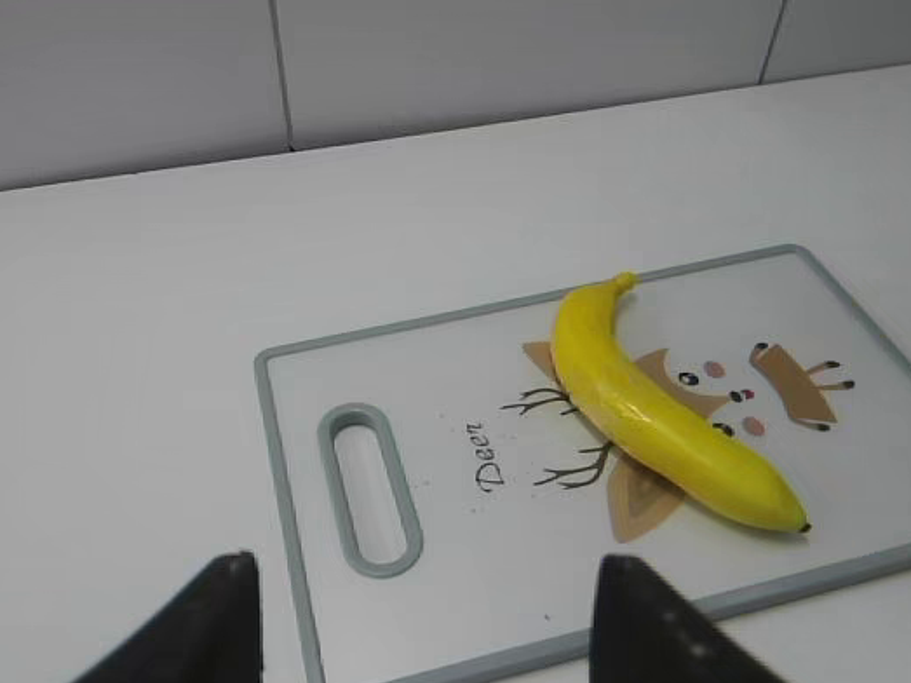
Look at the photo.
Would you need to add to the banana's x-coordinate to reach the centre's x?
=> no
Judging by the camera image, is 'the gripper is not to the right of the banana' false or true?
=> true
